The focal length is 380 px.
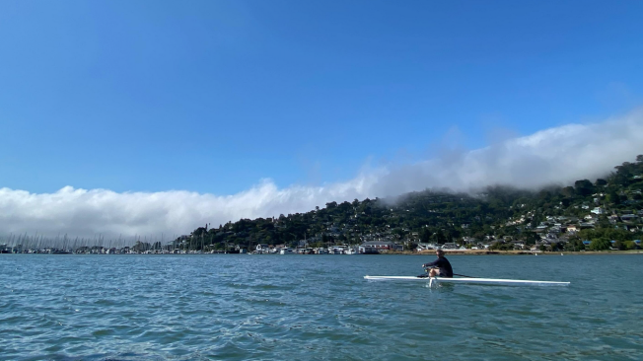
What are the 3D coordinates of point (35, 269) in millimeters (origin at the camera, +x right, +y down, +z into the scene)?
(-37214, 11633, 49531)

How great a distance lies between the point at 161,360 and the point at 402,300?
479 inches

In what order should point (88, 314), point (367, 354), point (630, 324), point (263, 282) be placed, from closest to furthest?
1. point (367, 354)
2. point (630, 324)
3. point (88, 314)
4. point (263, 282)

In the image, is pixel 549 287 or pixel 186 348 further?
pixel 549 287

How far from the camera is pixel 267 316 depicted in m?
14.8

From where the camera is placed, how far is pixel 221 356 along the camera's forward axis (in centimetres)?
954

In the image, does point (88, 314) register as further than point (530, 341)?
Yes

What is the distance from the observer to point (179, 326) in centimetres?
1291

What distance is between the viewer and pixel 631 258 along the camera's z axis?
257 feet

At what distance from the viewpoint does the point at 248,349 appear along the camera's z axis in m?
10.1

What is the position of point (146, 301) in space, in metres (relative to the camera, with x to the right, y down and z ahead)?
(-8.75, 6.04, 19.00)

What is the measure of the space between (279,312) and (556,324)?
10032 mm

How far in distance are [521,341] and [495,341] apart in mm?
689

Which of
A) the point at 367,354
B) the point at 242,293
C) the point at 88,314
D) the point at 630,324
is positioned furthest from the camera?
the point at 242,293

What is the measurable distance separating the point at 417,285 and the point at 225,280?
15.9 meters

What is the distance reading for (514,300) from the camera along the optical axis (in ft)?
59.5

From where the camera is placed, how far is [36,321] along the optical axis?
1412cm

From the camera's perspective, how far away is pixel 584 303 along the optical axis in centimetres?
1708

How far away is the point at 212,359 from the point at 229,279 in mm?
24175

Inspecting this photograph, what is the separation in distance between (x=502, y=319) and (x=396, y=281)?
12.8 m

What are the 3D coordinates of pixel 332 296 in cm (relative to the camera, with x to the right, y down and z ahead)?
(61, 620, 2034)

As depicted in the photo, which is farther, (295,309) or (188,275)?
(188,275)

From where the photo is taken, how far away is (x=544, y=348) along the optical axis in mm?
9719
